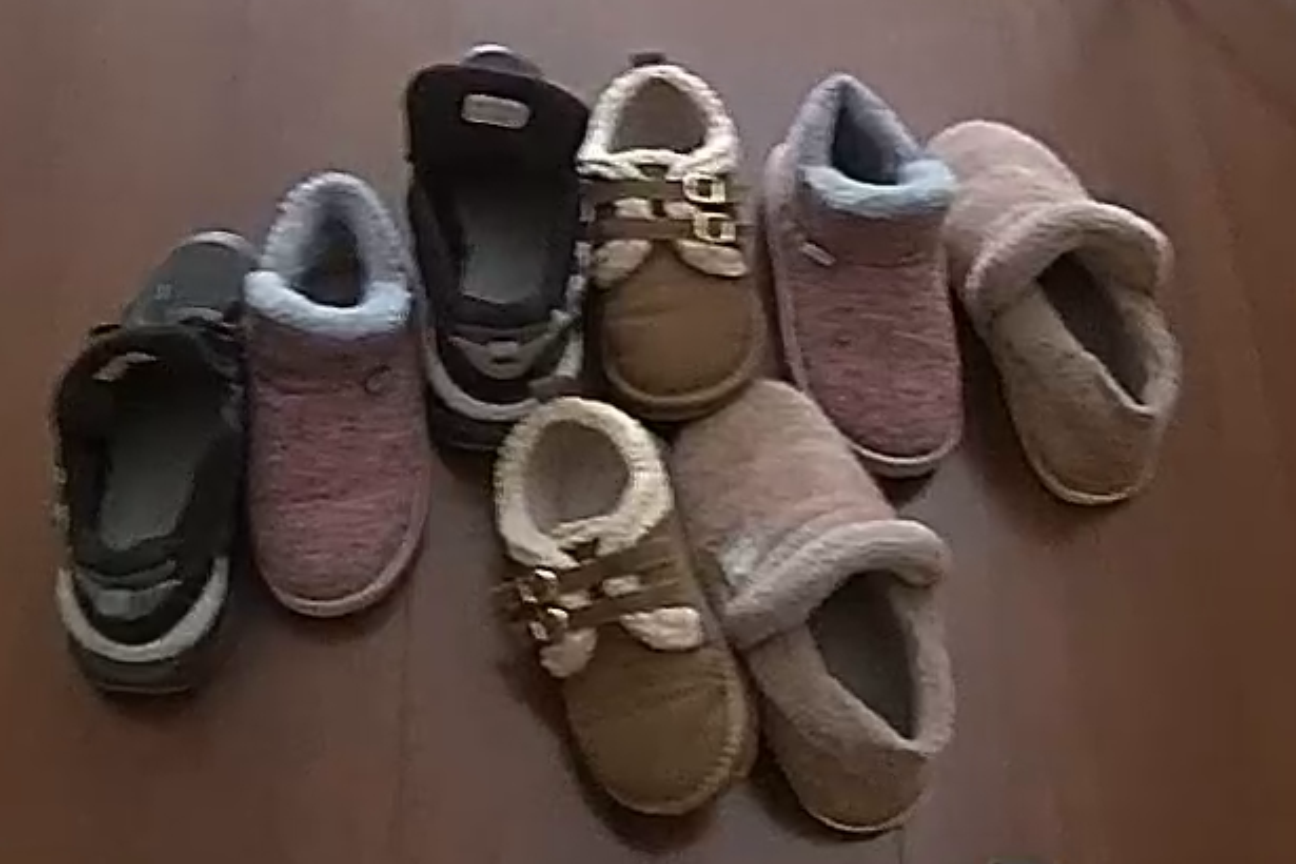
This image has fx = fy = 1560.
### Suppose a toss meant for the black sneaker hit the tan strapped shoe instead. Did it go wide to the left or right of the target, as seen by the camera?
right

### Excluding the object nearer the right edge of the view, which one remains, the black sneaker or the tan strapped shoe?
the black sneaker

### Starting your eye at the taupe slipper in the image and moving it to the pink knit boot, does your gaze move right or left?
left

### To tow the taupe slipper over to the pink knit boot, which way should the robot drag it, right or left?
left

